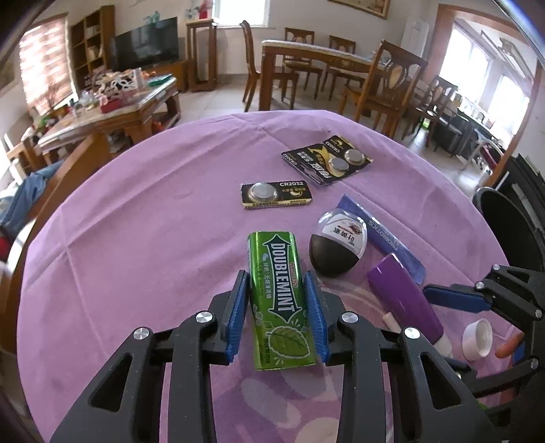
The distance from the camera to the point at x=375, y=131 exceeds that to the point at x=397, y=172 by 166.8 centimetres.
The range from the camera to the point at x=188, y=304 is 11.7 centimetres.
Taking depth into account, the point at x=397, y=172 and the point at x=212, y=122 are 24.5 centimetres apart.
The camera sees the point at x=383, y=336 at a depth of 6.9 centimetres.
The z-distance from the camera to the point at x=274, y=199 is 17.5 centimetres.
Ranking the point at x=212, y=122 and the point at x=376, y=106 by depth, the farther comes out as the point at x=376, y=106.
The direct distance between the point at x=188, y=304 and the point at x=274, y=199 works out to 10.6 centimetres.
